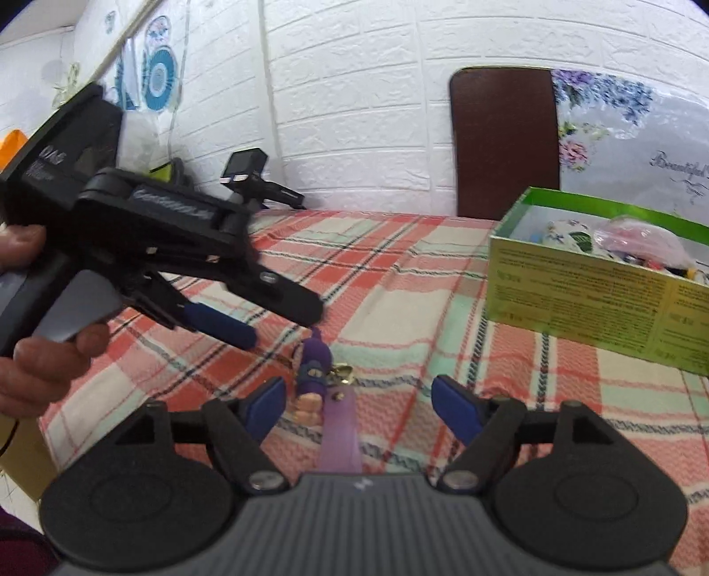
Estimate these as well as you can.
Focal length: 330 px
Query: What's the range from the camera to the point at [207, 556]?
A. 3.5 cm
B. 4.9 cm
Result: A.
Query: Is the separation between the point at [311, 252] and the camera under 61 cm?
A. No
B. Yes
Result: B.
Query: By what amount is the point at [461, 245] deeper than the point at [167, 430]?
A. 30.9 cm
B. 17.5 cm
C. 54.8 cm
D. 97.0 cm
Result: A.
Query: In this picture, how far from the camera is the point at [501, 79]?
A. 18.6 cm
B. 4.7 cm
C. 9.3 cm
D. 37.1 cm
Result: D.
Query: camera to the point at [133, 340] distance pls
A. 27.3 cm
B. 6.8 cm
C. 3.4 cm
D. 13.6 cm
Result: A.
Query: Camera distance of the point at [141, 192]?
A. 9.5 cm
B. 5.1 cm
Result: A.
Query: Please determine how far apart the point at [167, 430] and the point at [207, 556] are.
A. 4.2 cm
B. 0.5 cm
C. 2.0 cm
D. 1.0 cm
Result: A.
Query: Quick check: how far is the point at [141, 192] from the point at [461, 245]?
A. 34.6 cm
B. 17.3 cm
Result: A.
